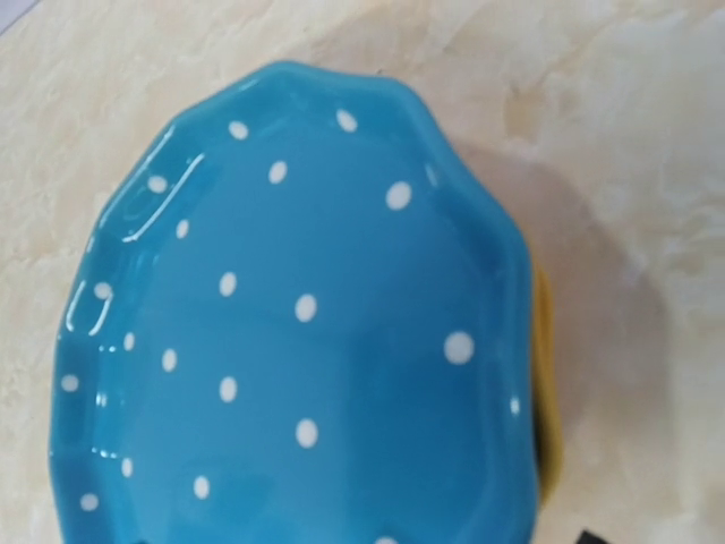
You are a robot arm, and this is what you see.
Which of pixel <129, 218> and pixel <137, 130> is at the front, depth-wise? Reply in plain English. Pixel <129, 218> is closer.
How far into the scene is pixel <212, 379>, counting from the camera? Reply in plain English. The depth is 174 millimeters.
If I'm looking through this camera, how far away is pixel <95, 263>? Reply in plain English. Depth: 213 millimeters.
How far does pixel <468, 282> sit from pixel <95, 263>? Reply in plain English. 154 millimeters or so.
